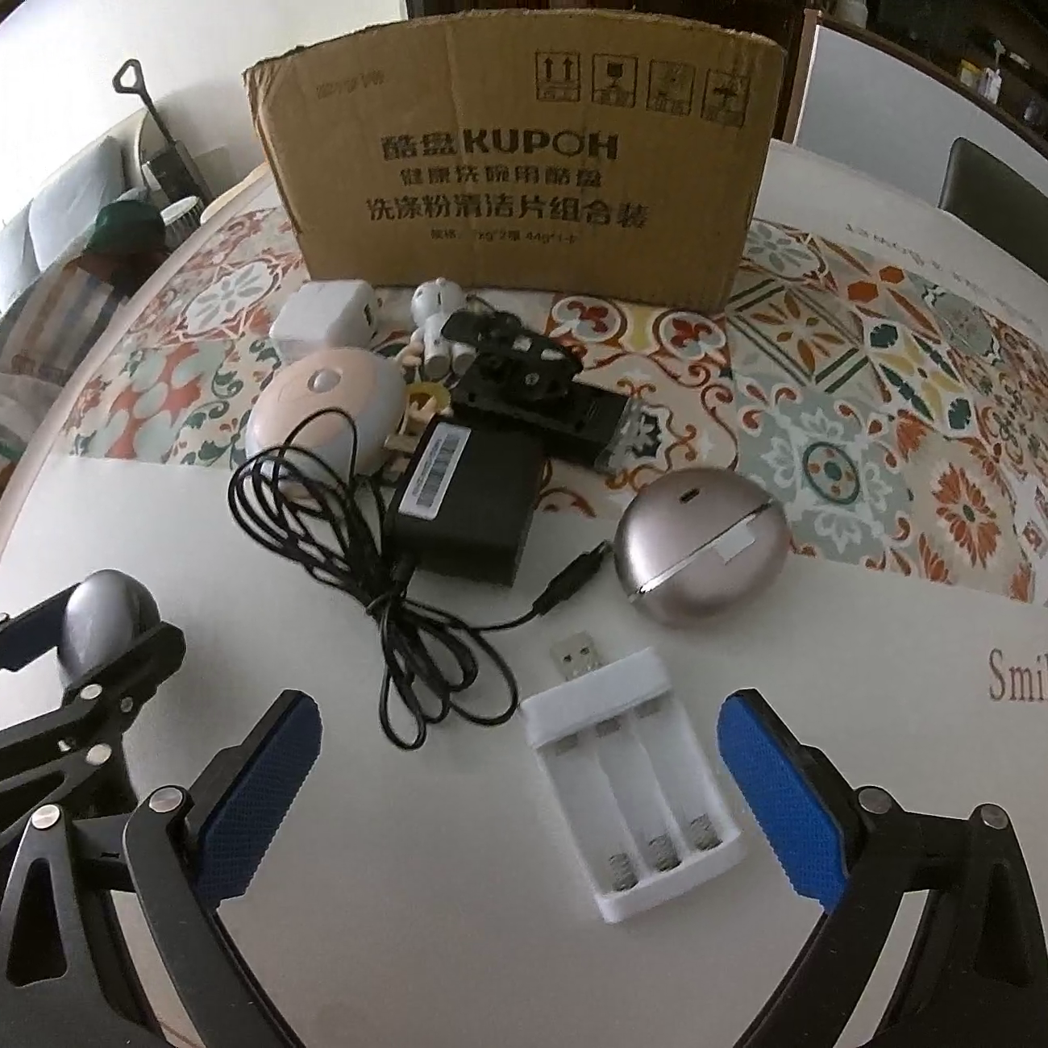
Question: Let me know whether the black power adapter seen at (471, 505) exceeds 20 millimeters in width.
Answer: yes

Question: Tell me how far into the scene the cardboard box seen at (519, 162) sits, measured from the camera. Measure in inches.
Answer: 6.3 inches from the camera.

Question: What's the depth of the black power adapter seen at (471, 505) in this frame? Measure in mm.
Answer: Around 149 millimeters.

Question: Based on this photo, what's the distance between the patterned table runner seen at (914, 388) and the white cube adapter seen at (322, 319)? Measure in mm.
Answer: About 317 millimeters.

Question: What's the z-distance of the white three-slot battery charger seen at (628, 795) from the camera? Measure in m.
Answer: Somewhere near 0.133 meters.

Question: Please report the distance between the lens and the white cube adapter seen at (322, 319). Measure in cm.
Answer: The white cube adapter seen at (322, 319) sits about 19.8 centimeters away.

